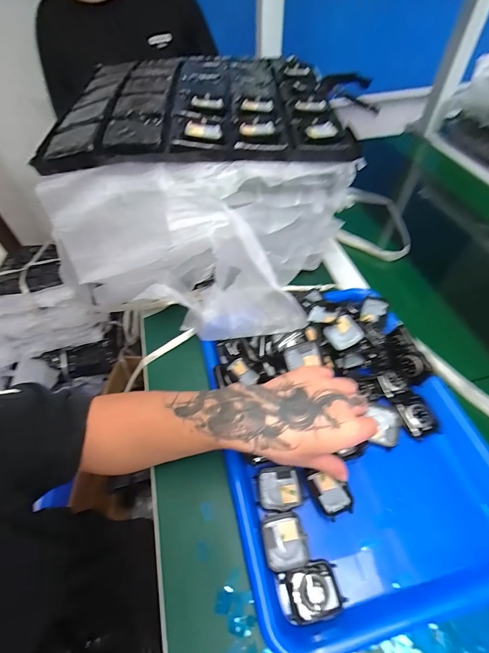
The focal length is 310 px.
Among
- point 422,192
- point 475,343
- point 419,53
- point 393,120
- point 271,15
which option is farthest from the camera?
point 475,343

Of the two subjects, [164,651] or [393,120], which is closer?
[164,651]

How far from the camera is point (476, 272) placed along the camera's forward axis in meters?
1.82

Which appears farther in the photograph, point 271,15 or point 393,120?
point 393,120

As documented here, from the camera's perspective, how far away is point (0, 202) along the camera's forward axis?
120.0cm

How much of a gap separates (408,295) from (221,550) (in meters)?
2.06

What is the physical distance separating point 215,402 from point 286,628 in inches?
7.10

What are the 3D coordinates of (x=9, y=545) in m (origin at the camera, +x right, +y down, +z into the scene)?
(-0.209, 0.194, 0.278)

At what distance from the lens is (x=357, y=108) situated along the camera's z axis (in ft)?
4.13

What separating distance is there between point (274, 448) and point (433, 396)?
21.1 centimetres

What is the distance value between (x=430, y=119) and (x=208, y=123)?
0.69 m

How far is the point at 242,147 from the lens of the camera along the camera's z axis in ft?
1.06

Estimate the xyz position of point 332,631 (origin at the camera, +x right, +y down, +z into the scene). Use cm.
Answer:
(6.8, 23.3, 24.0)

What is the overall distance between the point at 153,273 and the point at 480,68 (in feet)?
2.72

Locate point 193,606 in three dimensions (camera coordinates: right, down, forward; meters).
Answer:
(-0.044, 0.238, 0.266)

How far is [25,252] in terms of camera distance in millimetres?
1036

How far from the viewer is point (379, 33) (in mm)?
995

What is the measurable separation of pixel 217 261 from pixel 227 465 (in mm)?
250

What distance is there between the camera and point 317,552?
28.4 centimetres

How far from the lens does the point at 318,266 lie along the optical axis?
48.3 cm

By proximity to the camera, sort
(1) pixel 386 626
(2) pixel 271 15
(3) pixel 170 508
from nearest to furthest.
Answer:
(1) pixel 386 626 → (3) pixel 170 508 → (2) pixel 271 15

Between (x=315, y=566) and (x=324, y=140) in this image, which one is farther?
(x=324, y=140)

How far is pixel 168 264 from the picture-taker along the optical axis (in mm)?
375
